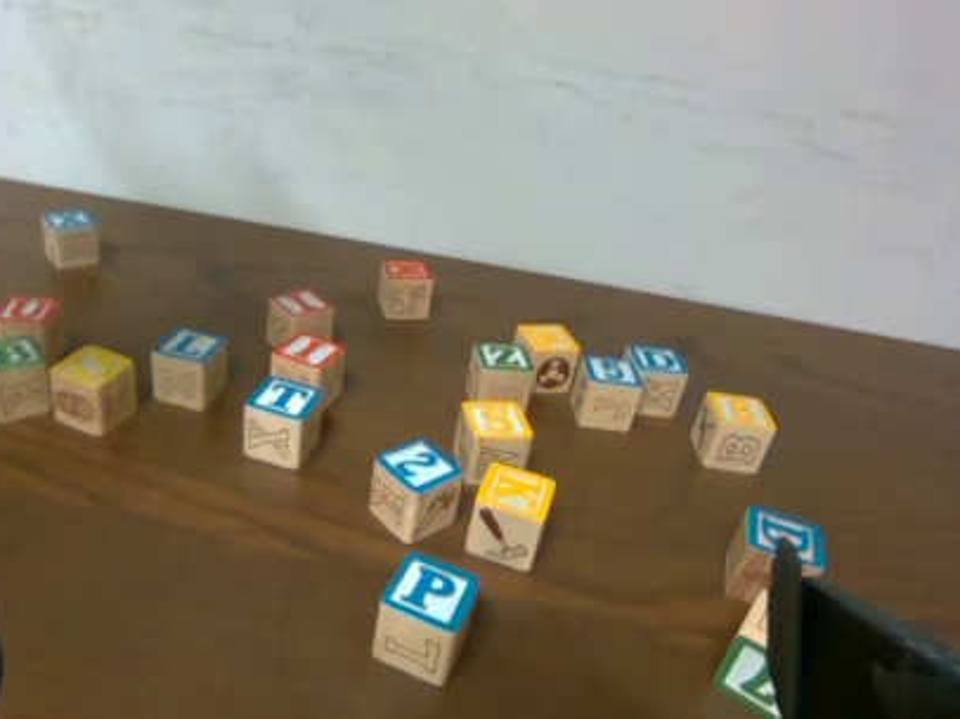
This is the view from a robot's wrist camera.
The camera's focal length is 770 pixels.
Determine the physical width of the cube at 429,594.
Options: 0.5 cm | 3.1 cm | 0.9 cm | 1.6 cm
3.1 cm
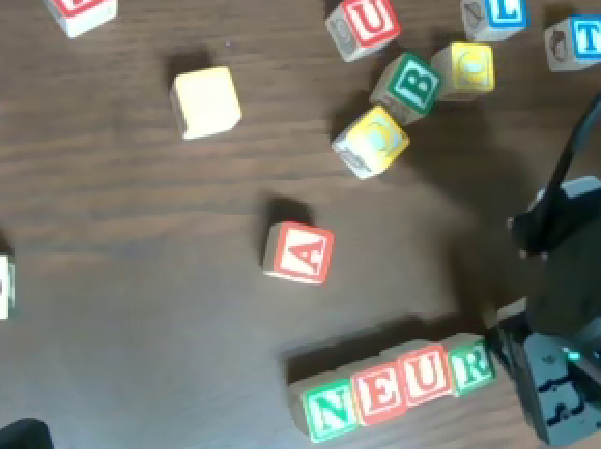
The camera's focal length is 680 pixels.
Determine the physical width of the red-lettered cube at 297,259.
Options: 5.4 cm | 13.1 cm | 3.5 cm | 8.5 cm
3.5 cm
